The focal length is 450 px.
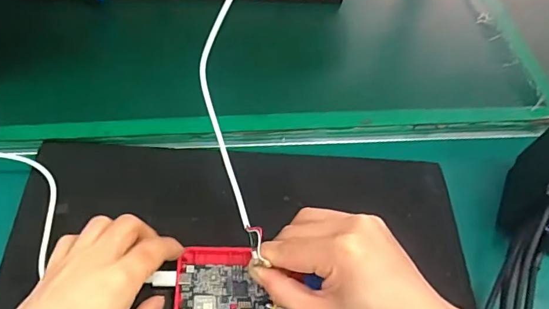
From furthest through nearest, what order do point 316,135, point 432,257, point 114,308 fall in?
point 316,135 → point 432,257 → point 114,308

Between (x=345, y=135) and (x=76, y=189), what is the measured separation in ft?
0.769

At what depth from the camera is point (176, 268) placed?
0.314 m

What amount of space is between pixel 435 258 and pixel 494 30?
28.9 cm

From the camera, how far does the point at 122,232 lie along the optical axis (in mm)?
277

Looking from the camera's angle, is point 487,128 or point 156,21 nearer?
point 487,128

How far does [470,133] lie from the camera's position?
1.480ft

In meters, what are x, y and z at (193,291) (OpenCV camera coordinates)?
(-0.057, 0.096, 0.309)

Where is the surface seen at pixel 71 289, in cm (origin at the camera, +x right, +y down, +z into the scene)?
(-10.9, 7.2, 23.2)

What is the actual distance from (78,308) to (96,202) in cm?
13.8

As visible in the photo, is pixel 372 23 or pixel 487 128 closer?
pixel 487 128

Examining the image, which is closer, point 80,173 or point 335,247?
point 335,247

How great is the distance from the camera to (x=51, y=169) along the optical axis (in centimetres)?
35.4

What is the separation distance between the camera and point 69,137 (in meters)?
0.381

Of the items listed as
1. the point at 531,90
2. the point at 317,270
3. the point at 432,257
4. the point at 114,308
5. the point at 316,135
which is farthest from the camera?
the point at 531,90

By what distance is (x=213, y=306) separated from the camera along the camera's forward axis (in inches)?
12.01

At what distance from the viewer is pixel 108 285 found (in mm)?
232

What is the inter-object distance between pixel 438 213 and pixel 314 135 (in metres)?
0.123

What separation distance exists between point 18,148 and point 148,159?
10.7cm

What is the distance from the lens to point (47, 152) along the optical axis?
14.47 inches

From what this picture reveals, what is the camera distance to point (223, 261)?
325 mm

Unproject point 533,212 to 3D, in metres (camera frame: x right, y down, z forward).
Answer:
(0.187, 0.043, 0.343)

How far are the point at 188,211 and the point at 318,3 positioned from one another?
28.8cm
